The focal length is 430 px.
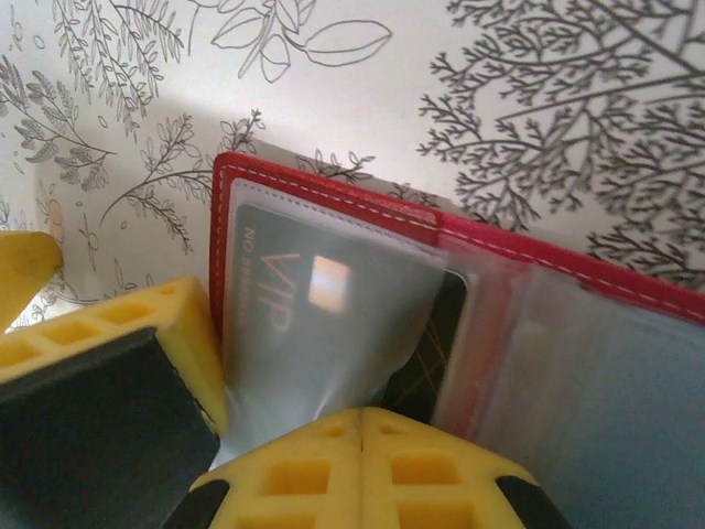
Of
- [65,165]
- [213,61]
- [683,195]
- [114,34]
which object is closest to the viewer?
[683,195]

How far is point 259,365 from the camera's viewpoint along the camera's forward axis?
11.1 centimetres

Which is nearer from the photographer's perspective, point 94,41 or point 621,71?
point 621,71

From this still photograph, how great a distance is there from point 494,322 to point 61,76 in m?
0.165

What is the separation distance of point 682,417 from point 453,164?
0.174ft

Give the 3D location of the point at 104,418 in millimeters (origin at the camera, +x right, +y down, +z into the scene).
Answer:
(-45, 27, 75)

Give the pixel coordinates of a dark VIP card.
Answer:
(286, 299)

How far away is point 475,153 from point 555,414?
4.7 centimetres

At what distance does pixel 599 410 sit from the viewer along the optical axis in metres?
0.069

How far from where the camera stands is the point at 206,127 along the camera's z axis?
0.112 m

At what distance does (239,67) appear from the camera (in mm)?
102

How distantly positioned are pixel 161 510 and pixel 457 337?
7.0 cm

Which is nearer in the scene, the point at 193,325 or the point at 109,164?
the point at 193,325

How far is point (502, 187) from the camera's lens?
74 millimetres

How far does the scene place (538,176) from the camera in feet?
0.230

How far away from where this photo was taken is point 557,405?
0.073m

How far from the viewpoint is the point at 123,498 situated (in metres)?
0.080

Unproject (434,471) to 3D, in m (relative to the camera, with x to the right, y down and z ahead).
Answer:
(0.013, 0.035, 0.072)
